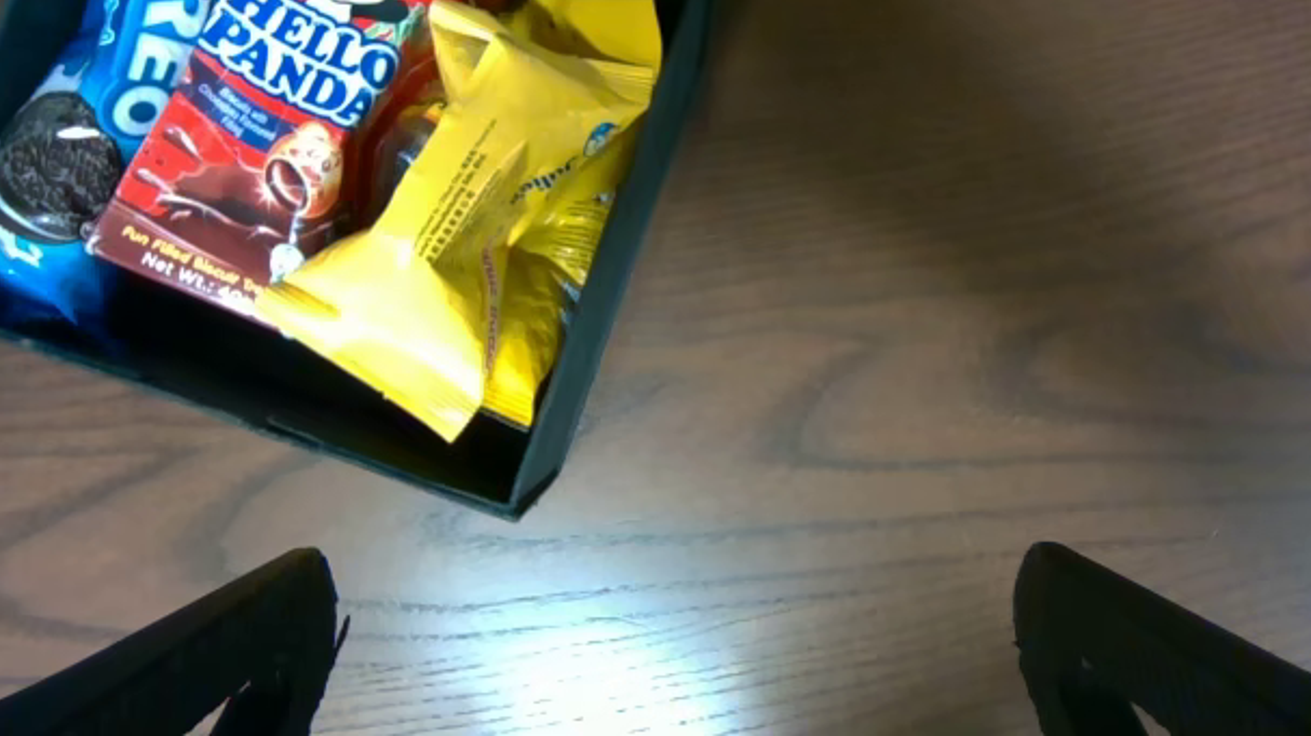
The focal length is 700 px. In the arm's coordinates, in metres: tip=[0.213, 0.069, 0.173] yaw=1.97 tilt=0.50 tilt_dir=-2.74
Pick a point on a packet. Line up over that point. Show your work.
Packet: at (394, 303)
Going straight down, the gripper lands at: (664, 465)
Error right in the picture ≈ -0.076 m
Error up in the picture ≈ 0.053 m
Picture right, in the arm's axes = (cos(yaw), sin(yaw)) = (cos(1.97), sin(1.97)) = (-0.389, 0.921)
Picture up, in the arm's axes = (-sin(yaw), cos(yaw)) = (-0.921, -0.389)
Move = error right × picture right + error up × picture up = -0.076 × (-0.389, 0.921) + 0.053 × (-0.921, -0.389) = (-0.019, -0.091) m
New position = tip + move = (0.213, 0.069) + (-0.019, -0.091) = (0.194, -0.022) m
Distance to move = √((-0.019)² + (-0.091)²) = 0.093 m
Lined up before the move (within 0.02 m)? 0.093 ≥ 0.02, so no
